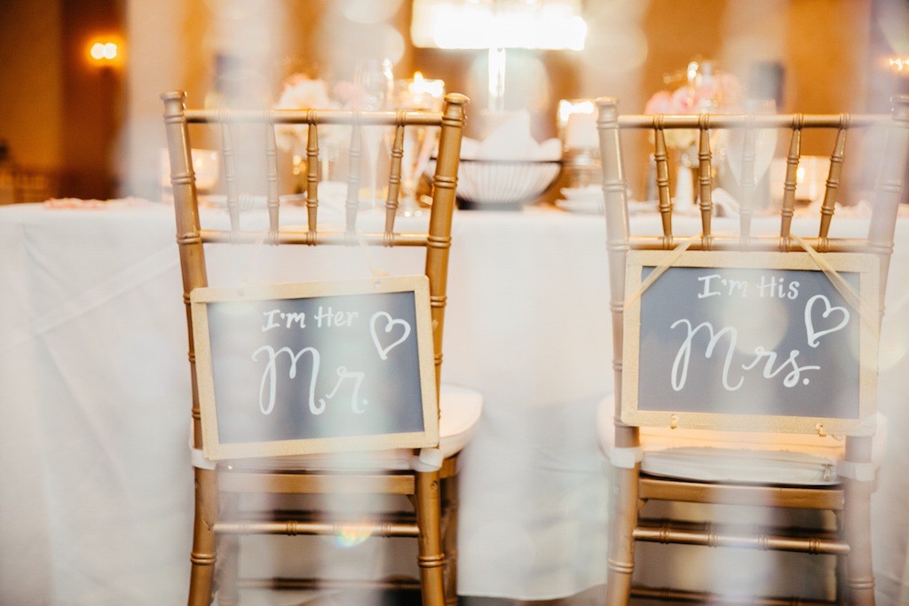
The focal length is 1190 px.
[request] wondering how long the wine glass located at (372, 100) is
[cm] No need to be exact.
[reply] 25 cm.
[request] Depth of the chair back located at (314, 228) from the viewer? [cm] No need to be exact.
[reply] 145 cm.
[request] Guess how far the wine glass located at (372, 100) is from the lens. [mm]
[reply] 1985 mm.
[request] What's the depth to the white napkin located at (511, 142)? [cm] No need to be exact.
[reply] 177 cm.
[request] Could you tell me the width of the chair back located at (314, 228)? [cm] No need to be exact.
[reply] 41 cm.
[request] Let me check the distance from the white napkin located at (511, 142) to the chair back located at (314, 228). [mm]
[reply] 438 mm.
